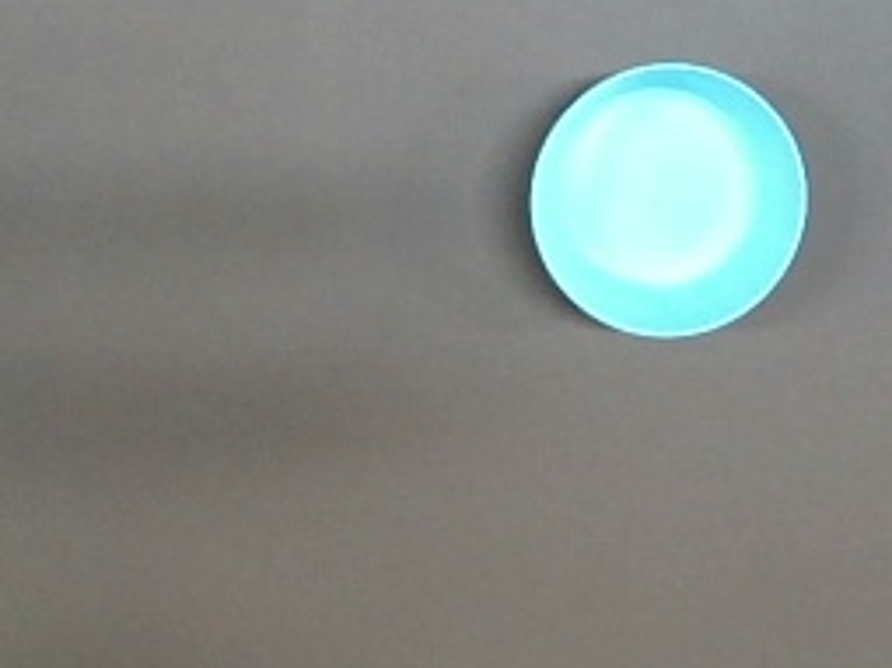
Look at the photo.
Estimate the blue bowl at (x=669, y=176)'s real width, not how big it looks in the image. Close to 12.1 cm.
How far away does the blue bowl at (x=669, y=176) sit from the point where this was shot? I'd say 61.4 cm.
